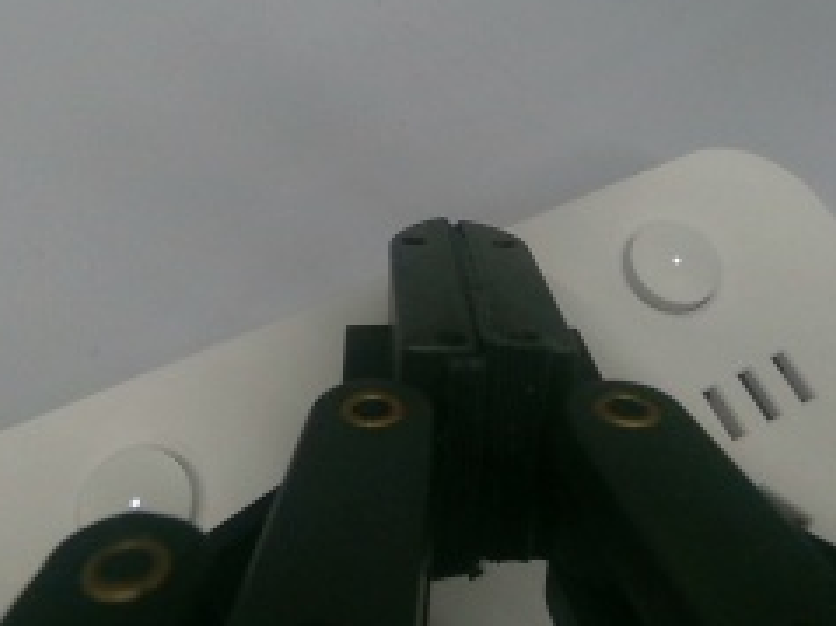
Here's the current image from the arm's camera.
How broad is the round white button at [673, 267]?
1.4 cm
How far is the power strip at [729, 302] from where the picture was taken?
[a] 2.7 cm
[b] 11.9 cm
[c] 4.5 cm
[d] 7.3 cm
b
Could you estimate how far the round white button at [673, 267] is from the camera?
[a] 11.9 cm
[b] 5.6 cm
a
